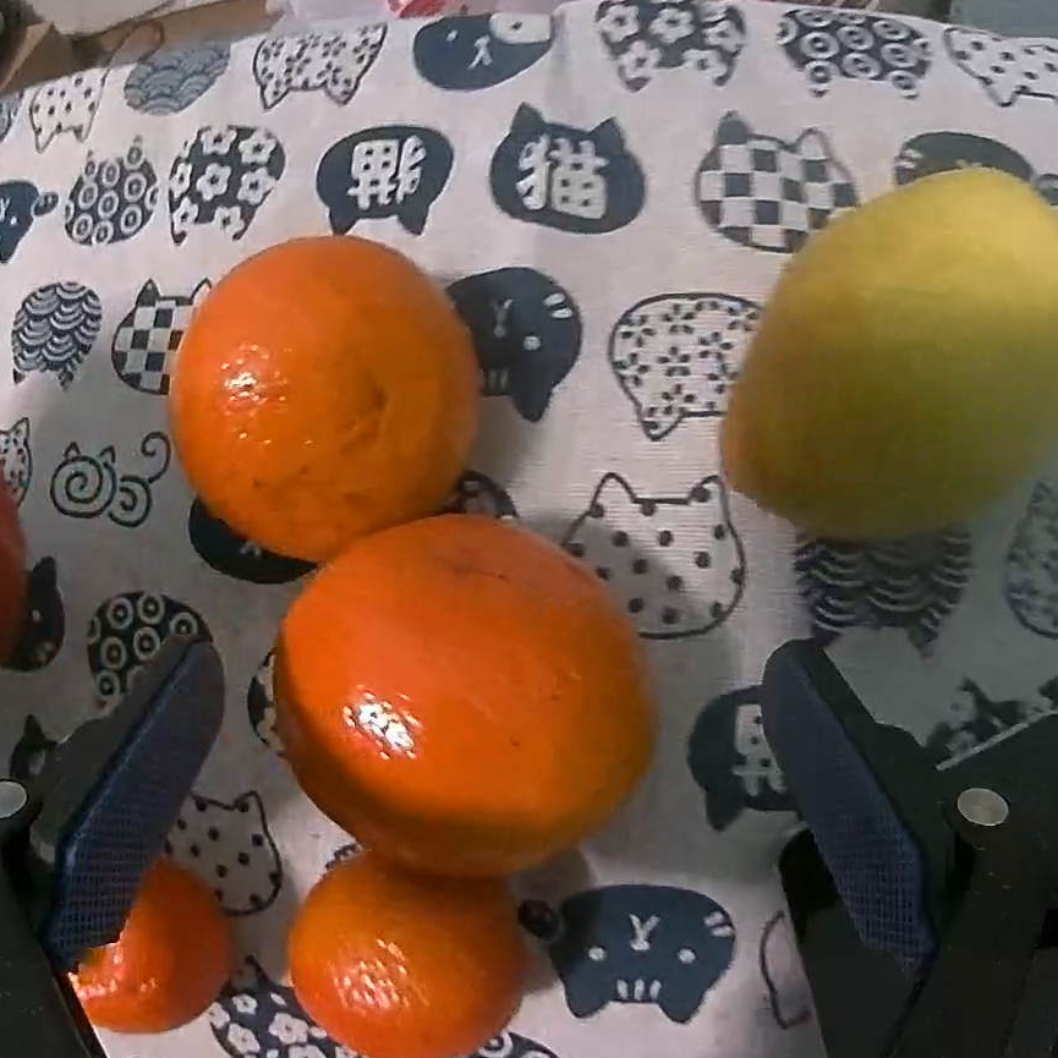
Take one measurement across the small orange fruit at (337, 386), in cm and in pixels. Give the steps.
True span ≈ 6.1 cm
Edge pixels: (179, 456), (465, 330)
Span in pixels = √((465 − 179)² + (456 − 330)²) = 313 px
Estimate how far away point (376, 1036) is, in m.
0.105
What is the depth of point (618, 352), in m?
0.173
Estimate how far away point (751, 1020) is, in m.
0.123
